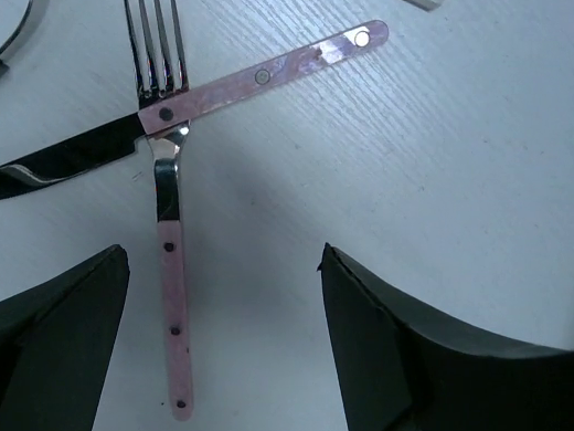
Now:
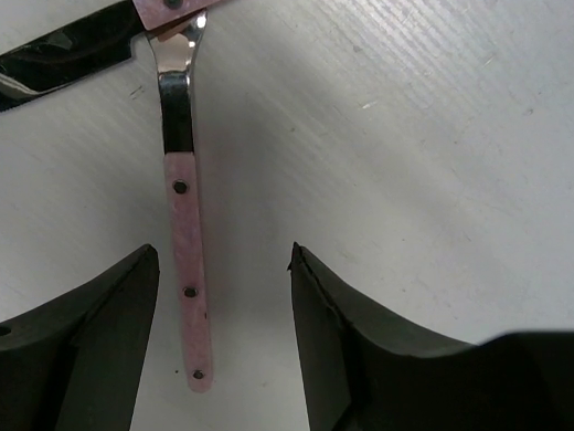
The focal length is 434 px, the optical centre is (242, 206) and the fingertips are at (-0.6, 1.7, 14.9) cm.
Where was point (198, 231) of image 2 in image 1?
[182, 282]
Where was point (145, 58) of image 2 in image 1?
[144, 152]
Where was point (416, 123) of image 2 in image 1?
[342, 197]
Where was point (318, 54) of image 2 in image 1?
[270, 150]
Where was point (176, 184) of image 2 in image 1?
[165, 244]
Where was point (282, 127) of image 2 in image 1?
[245, 202]
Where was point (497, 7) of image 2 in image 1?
[390, 119]
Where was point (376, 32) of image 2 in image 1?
[310, 135]
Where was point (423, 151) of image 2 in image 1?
[349, 217]
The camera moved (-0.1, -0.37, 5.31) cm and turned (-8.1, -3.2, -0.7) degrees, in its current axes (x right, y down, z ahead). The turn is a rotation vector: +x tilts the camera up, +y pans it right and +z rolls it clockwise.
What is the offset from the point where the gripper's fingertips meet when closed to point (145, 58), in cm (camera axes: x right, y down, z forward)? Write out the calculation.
Match in image 1: (144, 152)
Lens distortion: small
Corrected for the turn = (144, 152) rotated by (8.1, 3.2, 0.7) degrees = (168, 88)
Parallax in y = 88 − 58 = 30 px
Pixels from centre = 88 − 206 = -118 px
Depth = (focal length × move down − pixels from centre × move ahead) / parallax = (434 × (-0.37) − (-118) × 5.31) / 30 = (-160.58 − (-626.58)) / 30 = 466 / 30 = 15.5 cm
Right of the camera = (x − centre x) × depth / focal length = (145 − 242) × 15.5 / 434 = -3.5 cm
Down from the camera = (y − centre y) × depth / focal length = (58 − 206) × 15.5 / 434 = -5.3 cm
From the fingertips = (right, down, depth) − fingertips = (-3.5, -5.3, 15.5) − (-0.6, 1.7, 14.9) = (-2.9, -7.0, 0.6) cm
Would the fingertips close on that exact spot? no
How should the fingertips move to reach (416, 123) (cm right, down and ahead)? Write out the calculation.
Match in image 1: (342, 197)
Lens distortion: small
Corrected for the turn = (342, 197) rotated by (8.1, 3.2, 0.7) degrees = (370, 136)
Parallax in x = 370 − 416 = -46 px
Pixels from centre = 370 − 242 = 128 px
Depth = (focal length × move right − pixels from centre × move ahead) / parallax = (434 × (-0.1) − 128 × 5.31) / (-46) = (-43.4 − 679.68) / (-46) = -723.08 / (-46) = 15.7 cm
Right of the camera = (x − centre x) × depth / focal length = (416 − 242) × 15.7 / 434 = 6.3 cm
Down from the camera = (y − centre y) × depth / focal length = (123 − 206) × 15.7 / 434 = -3.0 cm
From the fingertips = (right, down, depth) − fingertips = (6.3, -3.0, 15.7) − (-0.6, 1.7, 14.9) = (6.9, -4.7, 0.8) cm
Would the fingertips close on that exact spot? no
